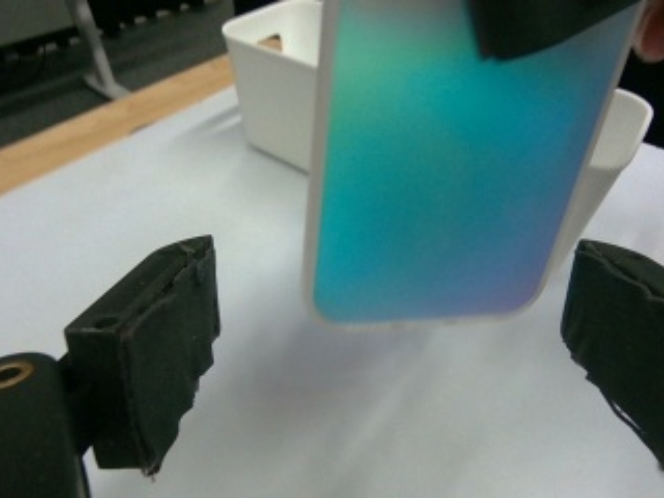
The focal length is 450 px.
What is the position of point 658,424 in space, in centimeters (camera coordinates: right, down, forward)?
(4.8, 2.6, 6.3)

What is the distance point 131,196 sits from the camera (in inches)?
13.40

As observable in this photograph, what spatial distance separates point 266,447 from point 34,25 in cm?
174.8

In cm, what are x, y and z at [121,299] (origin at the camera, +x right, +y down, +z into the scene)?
(-3.1, 0.7, 6.7)

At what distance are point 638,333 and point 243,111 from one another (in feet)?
1.096

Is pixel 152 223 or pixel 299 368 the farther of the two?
pixel 152 223

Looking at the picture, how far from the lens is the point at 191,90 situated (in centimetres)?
49.5

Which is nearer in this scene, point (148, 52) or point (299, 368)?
point (299, 368)

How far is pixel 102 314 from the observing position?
6.2cm

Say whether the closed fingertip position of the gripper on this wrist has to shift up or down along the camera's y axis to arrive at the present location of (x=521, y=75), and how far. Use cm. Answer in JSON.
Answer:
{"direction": "up", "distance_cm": 5.0}

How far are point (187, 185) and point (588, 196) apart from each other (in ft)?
0.894

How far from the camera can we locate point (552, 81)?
11.1 cm

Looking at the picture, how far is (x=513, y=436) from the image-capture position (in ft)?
0.710

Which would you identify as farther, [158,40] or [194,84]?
[158,40]

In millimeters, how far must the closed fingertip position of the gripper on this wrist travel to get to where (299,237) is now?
202

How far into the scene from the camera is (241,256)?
11.75 inches

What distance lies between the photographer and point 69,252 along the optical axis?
30.0cm

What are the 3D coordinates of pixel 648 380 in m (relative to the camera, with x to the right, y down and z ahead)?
(0.048, 0.020, 0.066)

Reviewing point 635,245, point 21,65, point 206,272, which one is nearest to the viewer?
point 206,272

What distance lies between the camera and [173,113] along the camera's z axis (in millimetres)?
461

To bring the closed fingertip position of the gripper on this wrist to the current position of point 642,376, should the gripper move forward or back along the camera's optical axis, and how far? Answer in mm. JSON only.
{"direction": "back", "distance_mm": 46}

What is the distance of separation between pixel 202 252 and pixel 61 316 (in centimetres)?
22.5

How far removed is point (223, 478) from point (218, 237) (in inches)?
6.16

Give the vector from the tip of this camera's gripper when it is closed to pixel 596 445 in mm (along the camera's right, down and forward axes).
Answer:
(115, 89, 101)

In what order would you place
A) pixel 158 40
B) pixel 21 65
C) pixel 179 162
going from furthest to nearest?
1. pixel 158 40
2. pixel 21 65
3. pixel 179 162

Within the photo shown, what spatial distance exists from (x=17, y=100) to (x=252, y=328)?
1.879 meters

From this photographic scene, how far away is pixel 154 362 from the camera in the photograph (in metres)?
0.065
